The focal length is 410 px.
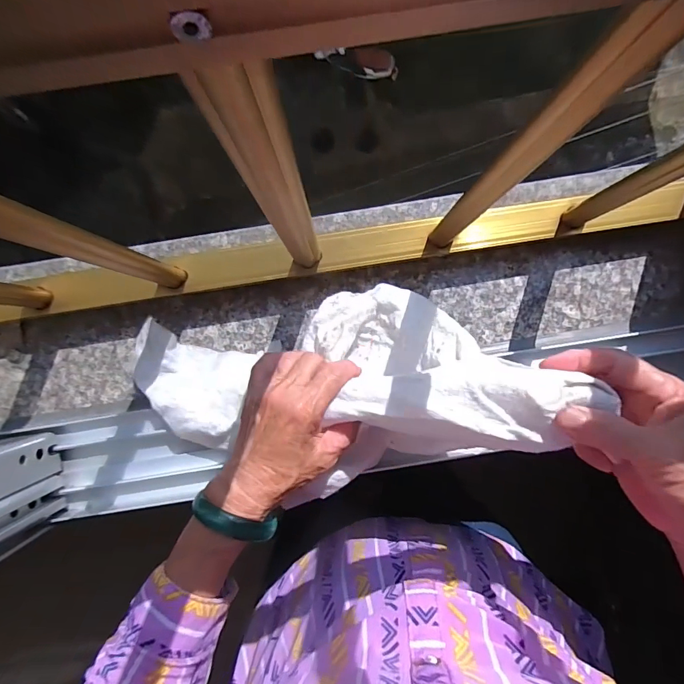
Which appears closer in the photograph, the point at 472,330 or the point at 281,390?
the point at 281,390

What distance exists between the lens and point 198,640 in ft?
0.914

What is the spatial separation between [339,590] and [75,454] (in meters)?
0.270

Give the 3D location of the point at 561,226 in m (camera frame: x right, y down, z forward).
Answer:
(0.201, -0.106, 0.379)

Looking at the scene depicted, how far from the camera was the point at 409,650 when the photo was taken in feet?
0.810

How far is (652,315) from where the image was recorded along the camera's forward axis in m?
0.402

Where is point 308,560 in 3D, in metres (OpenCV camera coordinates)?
(-0.035, 0.225, 0.426)

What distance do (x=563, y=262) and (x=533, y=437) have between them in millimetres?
221

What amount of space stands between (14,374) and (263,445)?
28.7 cm

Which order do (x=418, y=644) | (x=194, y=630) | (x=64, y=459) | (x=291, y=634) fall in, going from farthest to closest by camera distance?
(x=64, y=459), (x=291, y=634), (x=194, y=630), (x=418, y=644)

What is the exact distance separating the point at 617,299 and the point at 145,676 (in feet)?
1.600

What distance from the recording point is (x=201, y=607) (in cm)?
27.6

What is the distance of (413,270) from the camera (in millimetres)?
412

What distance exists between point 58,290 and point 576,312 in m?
0.490

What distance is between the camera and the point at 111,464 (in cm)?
38.7

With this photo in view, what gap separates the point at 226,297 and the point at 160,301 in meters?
0.062

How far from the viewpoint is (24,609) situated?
1389 millimetres

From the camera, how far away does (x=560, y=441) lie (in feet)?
0.857

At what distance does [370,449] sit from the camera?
1.160 ft

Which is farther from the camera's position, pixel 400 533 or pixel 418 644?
pixel 400 533

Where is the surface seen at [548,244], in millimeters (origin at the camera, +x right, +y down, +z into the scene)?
(204, -96, 408)

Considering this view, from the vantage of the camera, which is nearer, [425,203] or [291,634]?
[291,634]

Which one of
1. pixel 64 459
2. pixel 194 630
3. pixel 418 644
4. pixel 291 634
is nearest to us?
pixel 418 644
